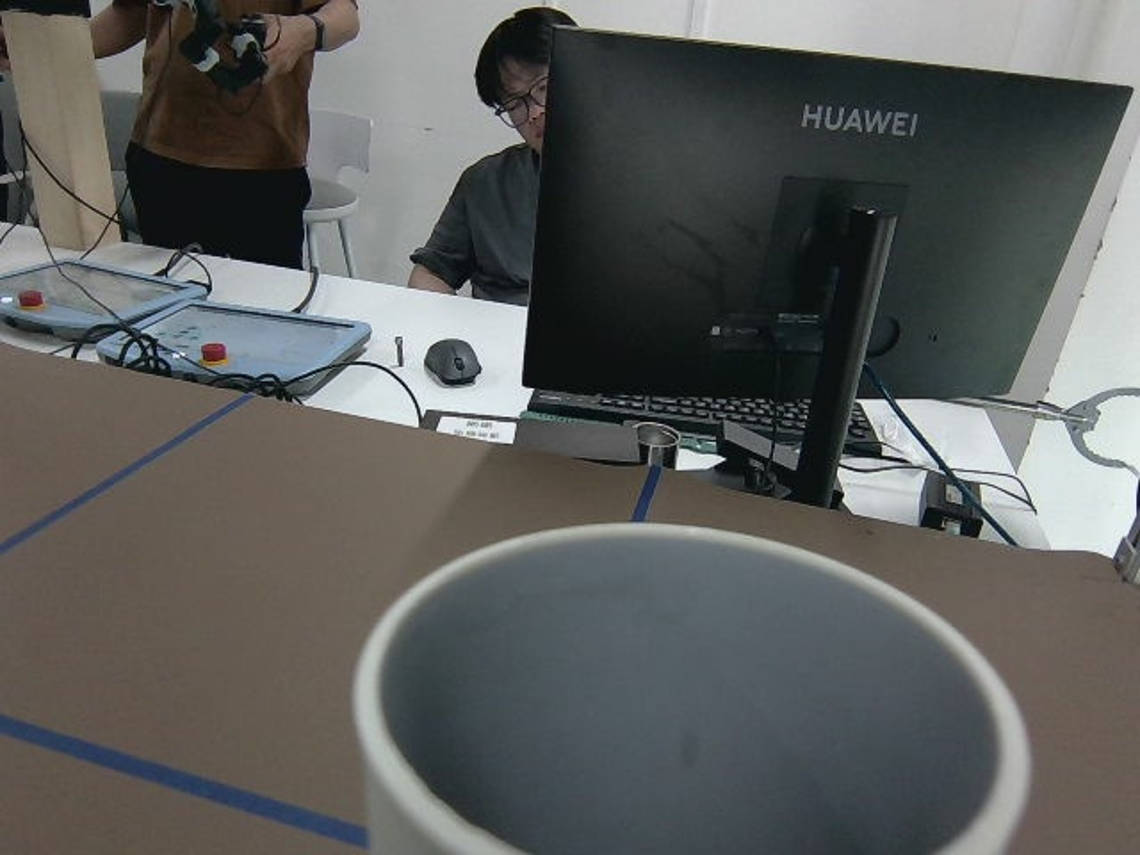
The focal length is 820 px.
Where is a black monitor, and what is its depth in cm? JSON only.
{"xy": [709, 168], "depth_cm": 70.1}
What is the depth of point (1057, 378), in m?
1.829
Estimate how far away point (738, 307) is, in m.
0.768
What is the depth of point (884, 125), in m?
0.707
